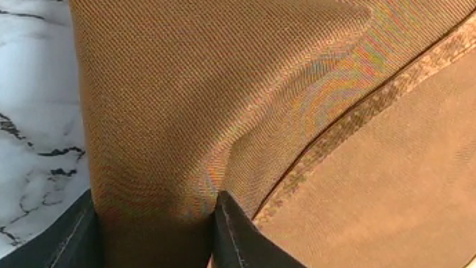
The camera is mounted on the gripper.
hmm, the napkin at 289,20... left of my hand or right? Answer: right
